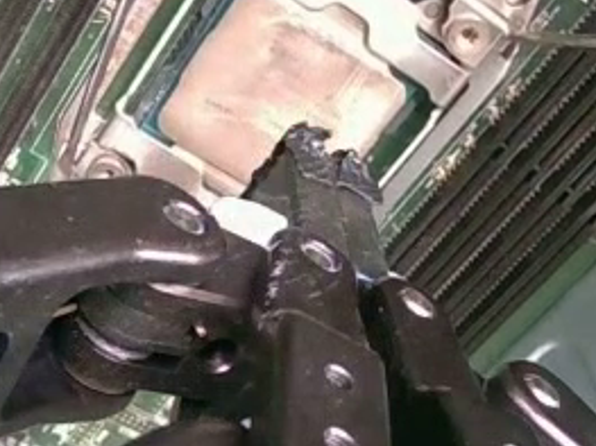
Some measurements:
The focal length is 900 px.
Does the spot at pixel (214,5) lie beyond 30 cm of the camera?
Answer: No.
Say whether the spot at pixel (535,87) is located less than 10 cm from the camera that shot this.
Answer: No.
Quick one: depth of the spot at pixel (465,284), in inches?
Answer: 8.9 in.
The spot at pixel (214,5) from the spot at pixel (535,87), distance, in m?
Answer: 0.073 m.
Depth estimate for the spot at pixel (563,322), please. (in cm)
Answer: 22.9 cm.
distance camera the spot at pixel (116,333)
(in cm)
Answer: 10.5 cm.
